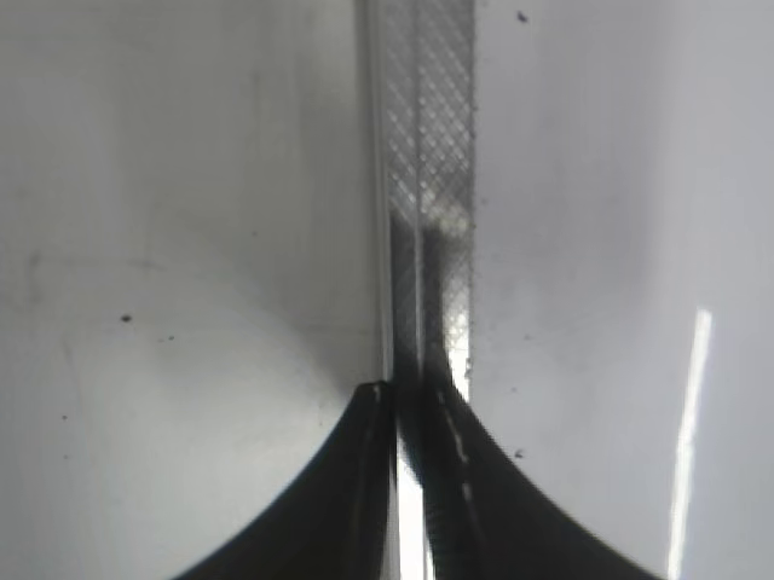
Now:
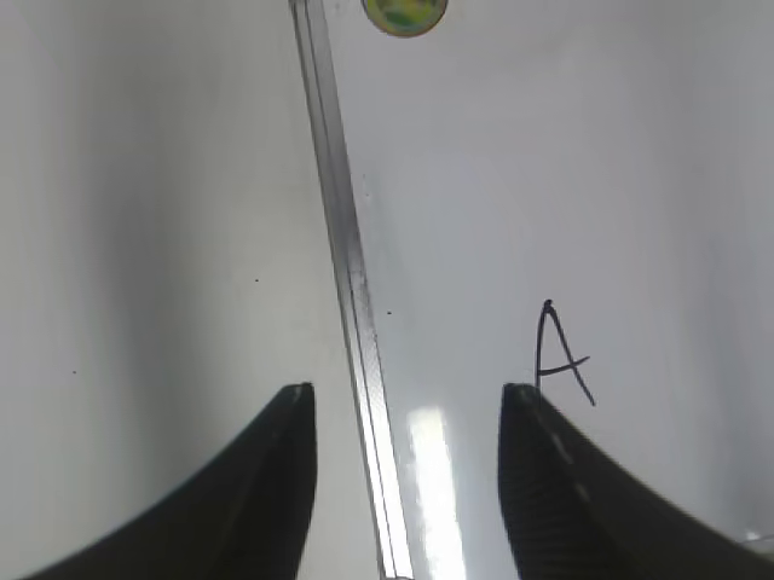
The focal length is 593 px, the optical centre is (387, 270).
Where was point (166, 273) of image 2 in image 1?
out of view
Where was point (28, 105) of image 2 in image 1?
out of view
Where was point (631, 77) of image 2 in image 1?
out of view
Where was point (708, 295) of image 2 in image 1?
out of view
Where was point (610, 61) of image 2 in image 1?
out of view
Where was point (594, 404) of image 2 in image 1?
out of view
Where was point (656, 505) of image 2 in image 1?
on the gripper
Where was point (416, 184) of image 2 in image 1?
[690, 59]
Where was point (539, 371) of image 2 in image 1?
out of view
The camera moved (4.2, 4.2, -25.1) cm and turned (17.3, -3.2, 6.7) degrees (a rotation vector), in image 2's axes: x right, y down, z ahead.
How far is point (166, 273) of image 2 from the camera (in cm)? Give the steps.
In image 1: out of view, so can't triangulate
Estimated depth ~ 36.0 cm
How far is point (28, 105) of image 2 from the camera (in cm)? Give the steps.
In image 1: out of view, so can't triangulate
Estimated depth ~ 34.9 cm
